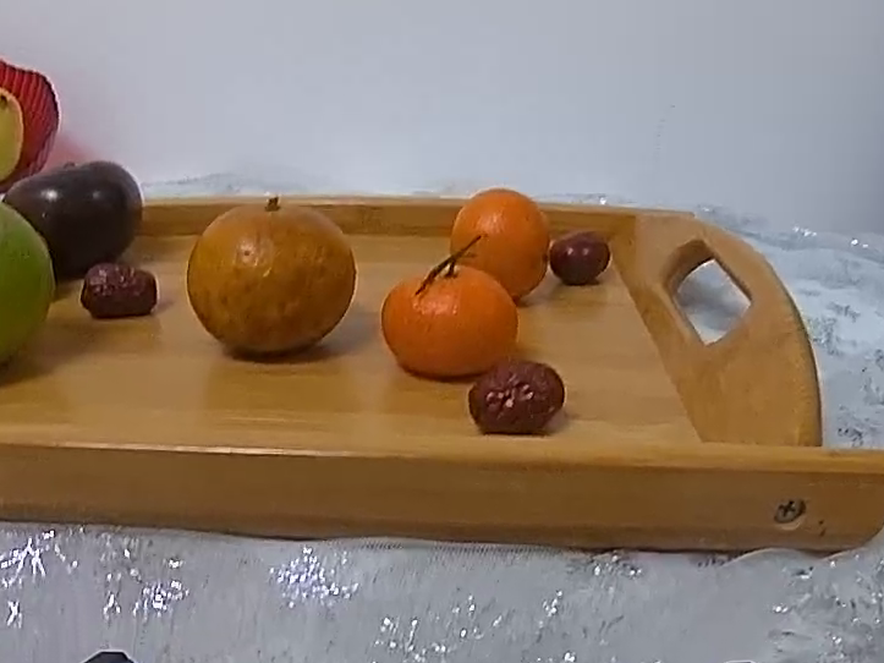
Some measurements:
Hauling the small stemmed tangerine at 450,322 over to the brownish-orange round fruit at 273,279, which side of the small stemmed tangerine at 450,322 is the trailing side, right or left? Answer in JSON.
=> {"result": "right"}
After turning the image a quarter turn counterclockwise, would the brownish-orange round fruit at 273,279 sit below or above the dark purple round fruit at 81,215? Answer in JSON.
=> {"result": "above"}
If this photo were flipped horizontally, left to right, would the small stemmed tangerine at 450,322 be on the right or left side of the dark purple round fruit at 81,215? Answer in JSON.
=> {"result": "left"}
